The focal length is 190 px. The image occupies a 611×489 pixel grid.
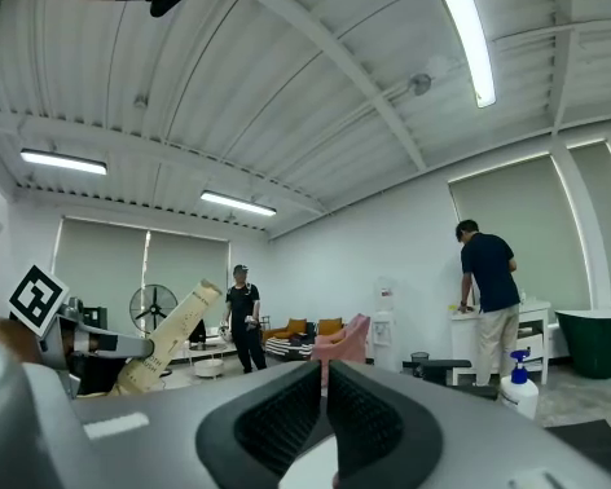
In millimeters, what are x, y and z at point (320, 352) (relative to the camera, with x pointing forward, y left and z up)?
(1874, -143, -1140)

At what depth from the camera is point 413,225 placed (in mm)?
2523

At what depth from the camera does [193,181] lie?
272.9 centimetres

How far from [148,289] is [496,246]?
179.21 inches

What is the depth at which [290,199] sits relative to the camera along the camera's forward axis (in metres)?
3.10

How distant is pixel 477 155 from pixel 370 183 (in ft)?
5.27

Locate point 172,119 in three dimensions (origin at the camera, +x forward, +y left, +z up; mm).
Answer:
(1632, 1336, 1266)

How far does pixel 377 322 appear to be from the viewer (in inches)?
88.60

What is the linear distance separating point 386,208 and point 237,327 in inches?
108.65

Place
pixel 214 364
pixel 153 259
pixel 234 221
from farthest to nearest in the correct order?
pixel 234 221 → pixel 153 259 → pixel 214 364

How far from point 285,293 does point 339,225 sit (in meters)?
1.91

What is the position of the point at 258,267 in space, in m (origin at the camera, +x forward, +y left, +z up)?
(4.561, 1.119, -0.523)

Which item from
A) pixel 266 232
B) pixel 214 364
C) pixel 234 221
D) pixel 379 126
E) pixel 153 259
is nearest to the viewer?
pixel 379 126

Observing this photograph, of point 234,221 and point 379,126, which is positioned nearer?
point 379,126

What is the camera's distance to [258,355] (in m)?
2.37

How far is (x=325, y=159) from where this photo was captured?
8.209 ft

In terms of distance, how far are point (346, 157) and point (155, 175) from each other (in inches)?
104.38

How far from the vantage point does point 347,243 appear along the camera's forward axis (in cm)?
328.8

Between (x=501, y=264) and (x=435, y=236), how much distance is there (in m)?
1.13

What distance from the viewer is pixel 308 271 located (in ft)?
12.58

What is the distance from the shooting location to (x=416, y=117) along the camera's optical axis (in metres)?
1.74

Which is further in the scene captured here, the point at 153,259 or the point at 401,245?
the point at 153,259

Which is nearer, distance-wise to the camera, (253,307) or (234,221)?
(253,307)
